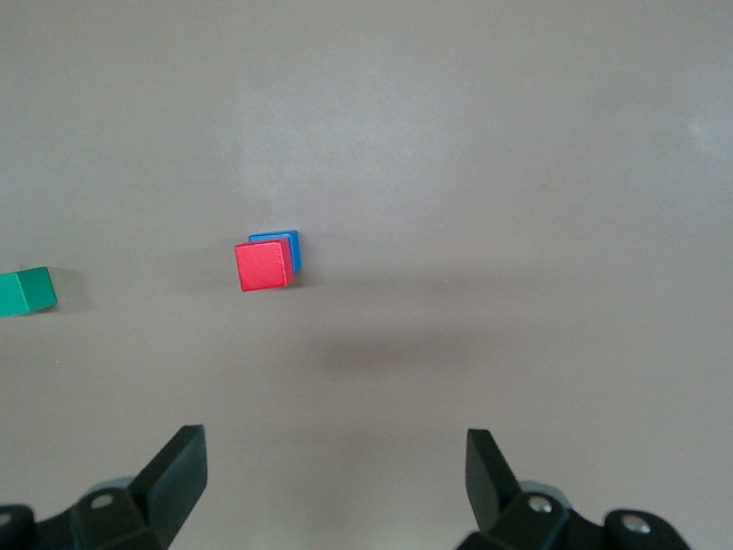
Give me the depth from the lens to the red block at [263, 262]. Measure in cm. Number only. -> 45.0
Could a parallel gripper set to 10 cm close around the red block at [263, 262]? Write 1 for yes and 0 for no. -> 1
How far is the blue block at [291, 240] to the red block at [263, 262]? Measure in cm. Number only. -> 6.6
